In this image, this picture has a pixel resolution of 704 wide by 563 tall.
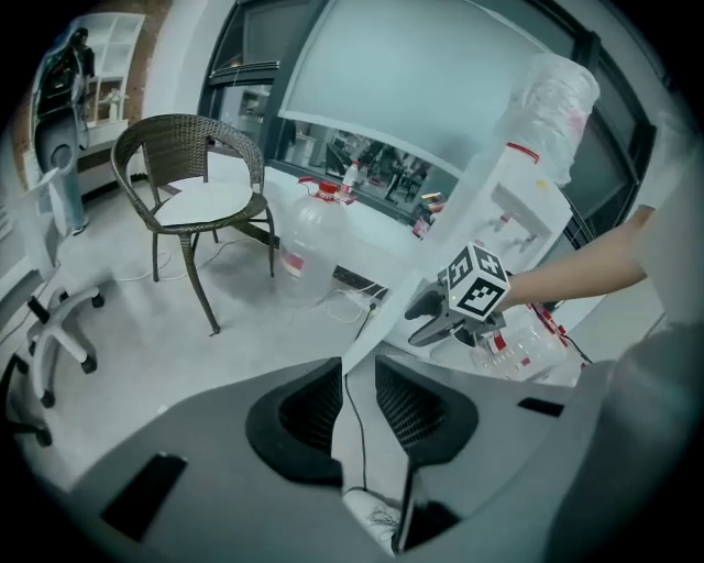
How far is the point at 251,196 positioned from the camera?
20.36 inches

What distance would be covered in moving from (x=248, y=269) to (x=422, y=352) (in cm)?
96.6

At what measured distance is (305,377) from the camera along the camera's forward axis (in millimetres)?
75

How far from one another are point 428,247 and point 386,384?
0.582m

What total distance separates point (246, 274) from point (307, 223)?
0.470 m

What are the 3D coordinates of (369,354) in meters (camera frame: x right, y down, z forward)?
(0.060, 0.334, 0.696)

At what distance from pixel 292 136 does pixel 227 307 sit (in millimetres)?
1208

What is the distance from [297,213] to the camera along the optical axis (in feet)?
1.786

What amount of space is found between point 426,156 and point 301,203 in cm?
77.9

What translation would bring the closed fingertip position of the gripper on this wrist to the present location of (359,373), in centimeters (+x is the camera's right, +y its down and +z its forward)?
(0.7, 32.6, 50.6)

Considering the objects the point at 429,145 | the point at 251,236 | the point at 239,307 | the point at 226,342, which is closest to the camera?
the point at 226,342

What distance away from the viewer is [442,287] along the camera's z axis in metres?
0.286

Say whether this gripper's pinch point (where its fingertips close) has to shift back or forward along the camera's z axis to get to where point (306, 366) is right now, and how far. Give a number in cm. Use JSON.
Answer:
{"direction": "back", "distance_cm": 2.4}

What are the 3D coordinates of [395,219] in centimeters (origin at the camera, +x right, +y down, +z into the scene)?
(25.3, -38.1, 100.3)

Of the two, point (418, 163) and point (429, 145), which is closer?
point (429, 145)

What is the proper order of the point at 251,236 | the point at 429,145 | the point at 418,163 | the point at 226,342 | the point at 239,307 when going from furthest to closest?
1. the point at 251,236
2. the point at 418,163
3. the point at 429,145
4. the point at 239,307
5. the point at 226,342

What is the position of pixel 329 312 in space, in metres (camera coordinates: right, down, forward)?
(-0.125, 0.162, 0.784)

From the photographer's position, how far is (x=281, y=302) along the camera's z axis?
2.368 feet

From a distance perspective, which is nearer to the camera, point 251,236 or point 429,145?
point 429,145

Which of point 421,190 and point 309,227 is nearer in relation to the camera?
point 309,227

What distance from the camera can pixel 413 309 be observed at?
332mm

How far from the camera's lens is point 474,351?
0.906 metres

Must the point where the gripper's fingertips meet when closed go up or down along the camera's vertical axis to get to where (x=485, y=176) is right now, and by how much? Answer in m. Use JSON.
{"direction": "up", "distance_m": 0.327}

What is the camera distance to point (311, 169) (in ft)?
3.475

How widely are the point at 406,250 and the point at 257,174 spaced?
75.6 centimetres

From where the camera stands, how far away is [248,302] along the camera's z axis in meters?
0.654

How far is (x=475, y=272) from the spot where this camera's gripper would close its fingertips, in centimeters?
16.9
